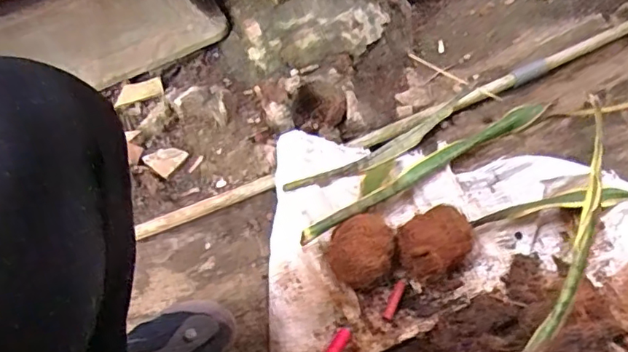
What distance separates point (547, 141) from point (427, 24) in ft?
1.006

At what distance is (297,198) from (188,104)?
9.35 inches

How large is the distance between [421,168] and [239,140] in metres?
0.279

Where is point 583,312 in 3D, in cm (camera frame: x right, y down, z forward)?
(31.4, 15.9, 63.6)

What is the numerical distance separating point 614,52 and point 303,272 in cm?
67.8

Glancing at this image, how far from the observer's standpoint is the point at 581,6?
1.045 meters

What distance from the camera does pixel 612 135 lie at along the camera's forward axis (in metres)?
0.873

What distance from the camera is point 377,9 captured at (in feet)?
2.984

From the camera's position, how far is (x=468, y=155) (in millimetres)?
843

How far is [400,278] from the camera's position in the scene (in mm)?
747

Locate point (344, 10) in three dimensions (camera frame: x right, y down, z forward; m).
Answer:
(0.049, -0.270, 0.890)

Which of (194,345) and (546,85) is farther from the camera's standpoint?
(546,85)

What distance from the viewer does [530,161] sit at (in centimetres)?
83.6

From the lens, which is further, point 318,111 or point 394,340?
point 318,111

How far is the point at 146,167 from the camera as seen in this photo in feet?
2.774

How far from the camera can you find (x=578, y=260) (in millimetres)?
443

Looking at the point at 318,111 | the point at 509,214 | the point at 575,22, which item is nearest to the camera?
the point at 509,214

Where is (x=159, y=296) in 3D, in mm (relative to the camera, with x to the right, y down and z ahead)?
(-212, 166, 753)

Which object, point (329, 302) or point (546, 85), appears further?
point (546, 85)

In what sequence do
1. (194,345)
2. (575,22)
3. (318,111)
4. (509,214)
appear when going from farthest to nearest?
1. (575,22)
2. (318,111)
3. (509,214)
4. (194,345)

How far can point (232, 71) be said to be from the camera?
35.37 inches

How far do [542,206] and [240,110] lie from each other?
47.0 cm

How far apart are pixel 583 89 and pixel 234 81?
1.917ft
